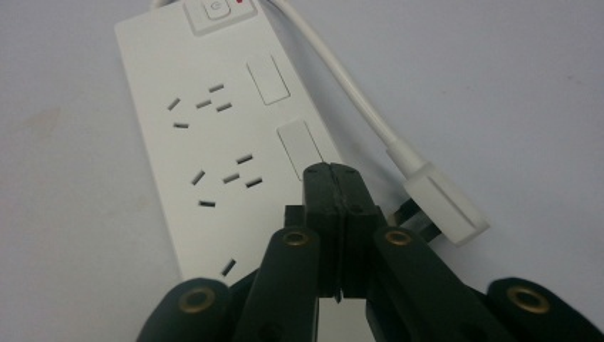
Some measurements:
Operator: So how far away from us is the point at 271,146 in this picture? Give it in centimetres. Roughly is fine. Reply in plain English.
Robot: The depth of the point at 271,146 is 15 centimetres.
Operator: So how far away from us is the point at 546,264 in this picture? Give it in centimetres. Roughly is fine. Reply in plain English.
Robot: The depth of the point at 546,264 is 15 centimetres.
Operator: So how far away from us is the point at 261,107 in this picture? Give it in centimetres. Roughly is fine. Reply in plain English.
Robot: The depth of the point at 261,107 is 16 centimetres.
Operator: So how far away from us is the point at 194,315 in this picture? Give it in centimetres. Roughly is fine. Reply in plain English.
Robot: The depth of the point at 194,315 is 5 centimetres.
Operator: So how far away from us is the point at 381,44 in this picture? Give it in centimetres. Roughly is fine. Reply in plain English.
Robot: The depth of the point at 381,44 is 20 centimetres.
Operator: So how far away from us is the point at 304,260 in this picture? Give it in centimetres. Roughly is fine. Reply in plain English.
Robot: The depth of the point at 304,260 is 7 centimetres.
